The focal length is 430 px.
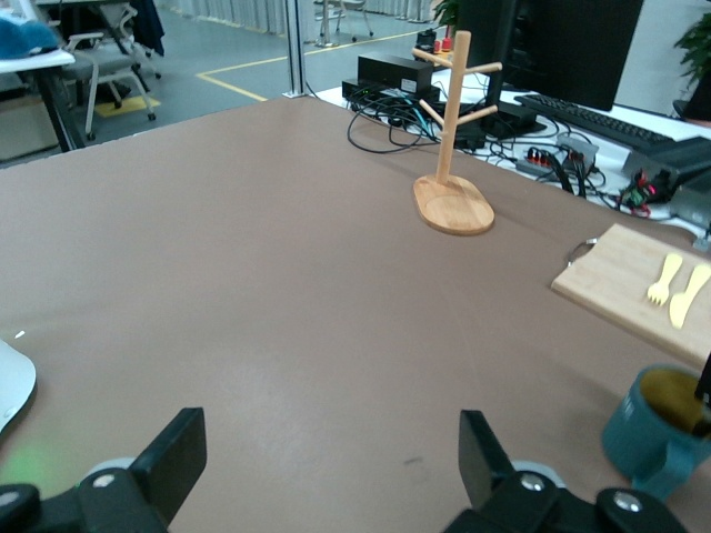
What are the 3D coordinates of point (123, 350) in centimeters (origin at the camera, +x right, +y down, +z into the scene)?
(-29.8, 10.0, 54.2)

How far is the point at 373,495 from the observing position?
0.412 metres

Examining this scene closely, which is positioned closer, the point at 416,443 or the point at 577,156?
the point at 416,443

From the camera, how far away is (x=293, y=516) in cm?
39.5

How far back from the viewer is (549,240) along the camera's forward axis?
759 millimetres

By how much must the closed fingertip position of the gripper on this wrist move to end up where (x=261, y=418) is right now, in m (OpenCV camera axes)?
(-0.097, 0.099, 0.308)

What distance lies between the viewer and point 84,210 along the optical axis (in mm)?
797

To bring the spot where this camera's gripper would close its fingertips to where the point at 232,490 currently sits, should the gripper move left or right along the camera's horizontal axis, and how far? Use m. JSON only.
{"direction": "left", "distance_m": 0.111}

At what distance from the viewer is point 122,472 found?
10.9 cm

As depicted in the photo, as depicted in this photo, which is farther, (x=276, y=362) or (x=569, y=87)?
(x=569, y=87)

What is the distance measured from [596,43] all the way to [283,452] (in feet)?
3.473

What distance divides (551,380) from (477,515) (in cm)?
49.3

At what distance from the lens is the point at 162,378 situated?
0.510m

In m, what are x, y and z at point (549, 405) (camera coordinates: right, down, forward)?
(0.220, 0.156, 0.495)

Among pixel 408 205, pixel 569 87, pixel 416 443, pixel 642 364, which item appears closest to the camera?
pixel 416 443

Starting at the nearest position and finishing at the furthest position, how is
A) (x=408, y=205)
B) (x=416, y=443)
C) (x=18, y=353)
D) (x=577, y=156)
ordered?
(x=416, y=443), (x=18, y=353), (x=408, y=205), (x=577, y=156)

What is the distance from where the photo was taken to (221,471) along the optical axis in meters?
0.425

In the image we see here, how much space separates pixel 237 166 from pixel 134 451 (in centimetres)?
66.6

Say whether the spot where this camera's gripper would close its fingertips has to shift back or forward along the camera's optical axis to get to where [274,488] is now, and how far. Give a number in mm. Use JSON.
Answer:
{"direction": "forward", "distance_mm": 251}

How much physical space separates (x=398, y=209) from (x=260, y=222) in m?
0.259

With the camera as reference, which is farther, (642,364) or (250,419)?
(642,364)

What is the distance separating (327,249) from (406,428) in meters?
0.342

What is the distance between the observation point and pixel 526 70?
112.2cm

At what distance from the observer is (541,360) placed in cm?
54.6

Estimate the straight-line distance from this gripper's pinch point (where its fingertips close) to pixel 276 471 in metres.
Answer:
0.306

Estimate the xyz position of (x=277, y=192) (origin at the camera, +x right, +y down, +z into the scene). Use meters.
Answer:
(-0.164, -0.158, 0.864)

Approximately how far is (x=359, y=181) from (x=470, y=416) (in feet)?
2.654
